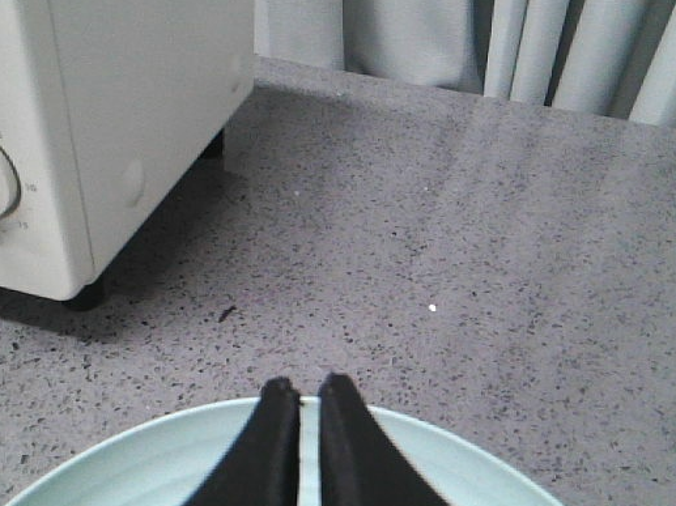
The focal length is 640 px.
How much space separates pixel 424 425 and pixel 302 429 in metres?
0.122

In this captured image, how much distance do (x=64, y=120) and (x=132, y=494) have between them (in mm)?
118

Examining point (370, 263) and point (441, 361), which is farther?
point (370, 263)

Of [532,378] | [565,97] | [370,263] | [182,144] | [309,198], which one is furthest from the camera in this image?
[565,97]

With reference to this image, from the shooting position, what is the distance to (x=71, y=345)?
0.254m

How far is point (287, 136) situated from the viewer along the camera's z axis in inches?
16.42

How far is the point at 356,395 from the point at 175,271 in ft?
0.685

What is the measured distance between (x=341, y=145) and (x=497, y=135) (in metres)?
0.112

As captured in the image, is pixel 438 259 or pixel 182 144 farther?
pixel 438 259

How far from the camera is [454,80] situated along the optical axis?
53.2 centimetres

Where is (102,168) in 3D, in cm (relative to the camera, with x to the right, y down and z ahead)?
(-8.4, -3.0, 22.6)

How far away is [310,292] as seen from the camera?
29.4 centimetres

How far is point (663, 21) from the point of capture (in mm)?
479

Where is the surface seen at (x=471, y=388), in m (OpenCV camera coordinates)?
(0.053, 0.054, 0.257)

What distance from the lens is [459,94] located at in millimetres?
496

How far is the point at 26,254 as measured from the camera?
8.76 inches

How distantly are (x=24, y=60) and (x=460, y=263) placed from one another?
0.713 ft

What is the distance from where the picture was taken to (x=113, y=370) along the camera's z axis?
0.805ft

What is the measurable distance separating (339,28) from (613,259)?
291mm

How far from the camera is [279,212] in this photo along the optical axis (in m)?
0.345

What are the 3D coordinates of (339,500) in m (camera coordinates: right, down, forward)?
(0.000, 0.029, 0.076)

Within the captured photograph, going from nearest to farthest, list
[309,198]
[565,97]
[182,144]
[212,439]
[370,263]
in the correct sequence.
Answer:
[212,439] < [182,144] < [370,263] < [309,198] < [565,97]

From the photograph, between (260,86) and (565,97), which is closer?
(260,86)
